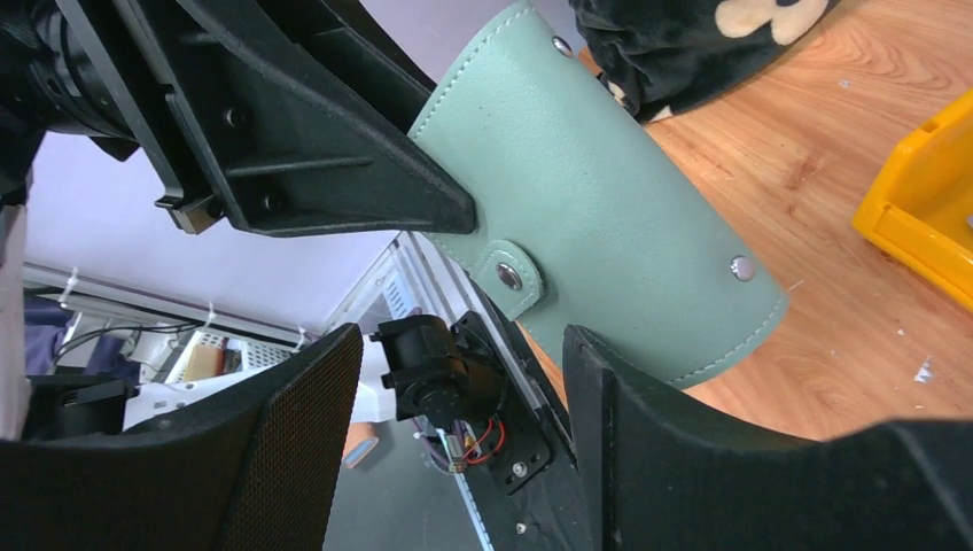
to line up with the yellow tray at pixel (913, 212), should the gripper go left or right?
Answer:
right
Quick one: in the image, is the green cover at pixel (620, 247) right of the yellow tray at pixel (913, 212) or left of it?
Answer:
left
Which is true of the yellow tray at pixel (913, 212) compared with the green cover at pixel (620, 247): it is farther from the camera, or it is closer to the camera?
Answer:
farther
